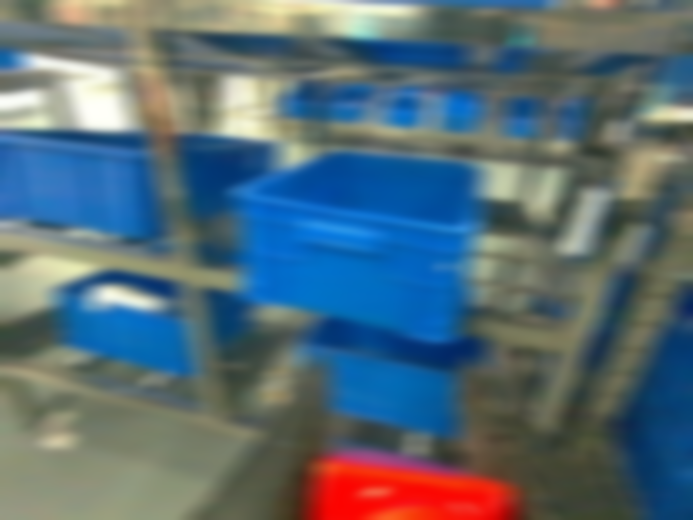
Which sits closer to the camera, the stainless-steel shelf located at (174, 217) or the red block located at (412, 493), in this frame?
red block

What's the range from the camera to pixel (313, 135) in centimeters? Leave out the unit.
136.6

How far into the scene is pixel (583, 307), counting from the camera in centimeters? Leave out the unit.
63.0

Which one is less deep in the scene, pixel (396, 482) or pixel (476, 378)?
pixel (396, 482)

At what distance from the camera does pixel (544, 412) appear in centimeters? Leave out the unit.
74.6

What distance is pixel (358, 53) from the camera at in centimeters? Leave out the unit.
71.8

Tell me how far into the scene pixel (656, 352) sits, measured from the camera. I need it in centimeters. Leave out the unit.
76.4

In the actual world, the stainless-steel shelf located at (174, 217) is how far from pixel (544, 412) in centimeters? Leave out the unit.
71.4

